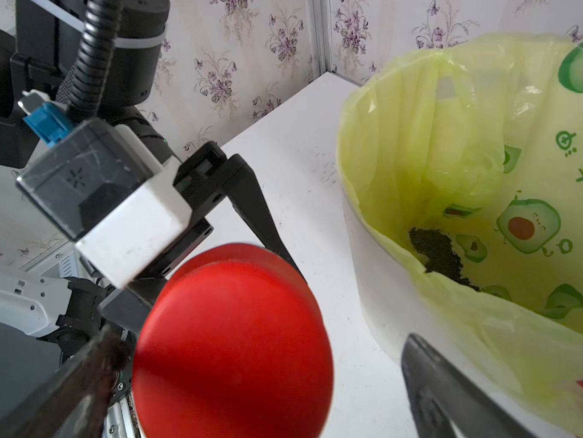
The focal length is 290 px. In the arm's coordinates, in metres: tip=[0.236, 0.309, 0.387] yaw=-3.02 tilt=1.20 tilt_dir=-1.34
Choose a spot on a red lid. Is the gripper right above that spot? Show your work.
Red lid: at (234, 356)
Spot straight below the gripper: (257, 350)
Error right in the image ≈ -0.006 m
Error up in the image ≈ -0.003 m
Image right, in the arm's axes = (cos(yaw), sin(yaw)) = (cos(-3.02), sin(-3.02)) = (-0.993, -0.121)
Image up, in the arm's axes = (-sin(yaw), cos(yaw)) = (0.121, -0.993)
Move = error right × image right + error up × image up = -0.006 × (-0.993, -0.121) + (-0.003) × (0.121, -0.993) = (0.006, 0.004) m
Target = tip + move = (0.236, 0.309) + (0.006, 0.004) = (0.242, 0.313) m
Distance to move = √(0.006² + 0.004²) = 0.007 m
Lined up (within 0.02 m)? 0.007 < 0.02, so yes
